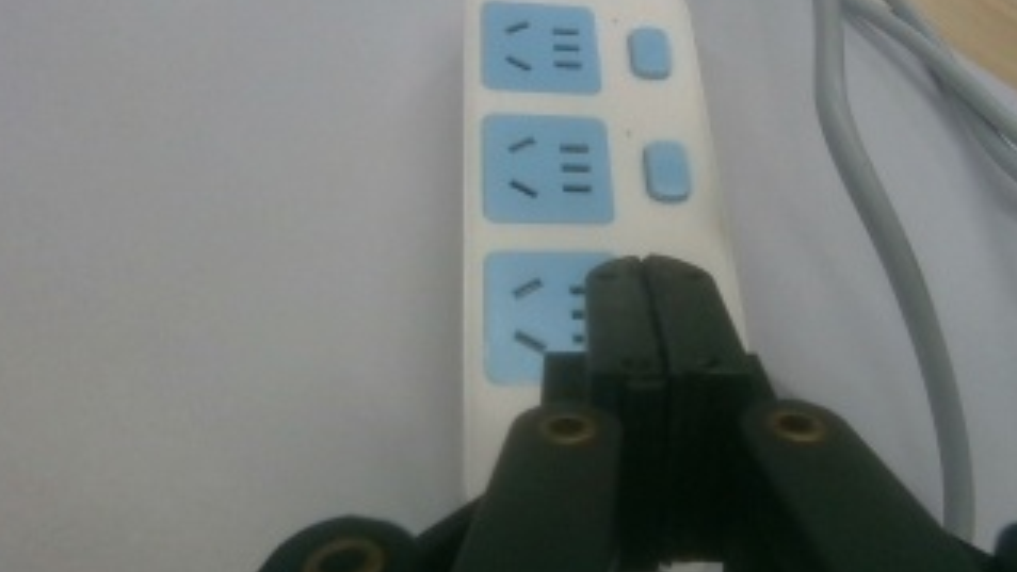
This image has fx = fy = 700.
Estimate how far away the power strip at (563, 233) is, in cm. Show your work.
Physical size ≈ 6.8 cm
Opposite edges: (465, 233), (724, 233)
Size in pixels = 724 − 465 = 259 px
Distance from the camera = focal length × physical size ÷ size in pixels = 700 × 6.8 ÷ 259 = 18.4 cm
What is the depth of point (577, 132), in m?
0.192
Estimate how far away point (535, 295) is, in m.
0.169
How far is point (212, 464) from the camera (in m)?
0.167
